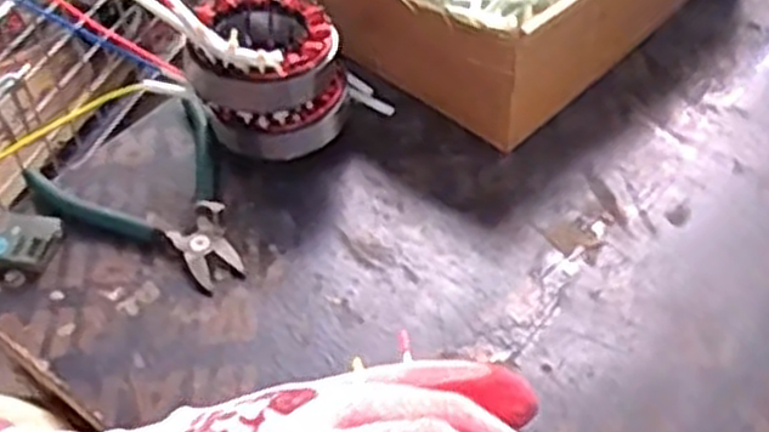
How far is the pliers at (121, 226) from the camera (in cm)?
55.4
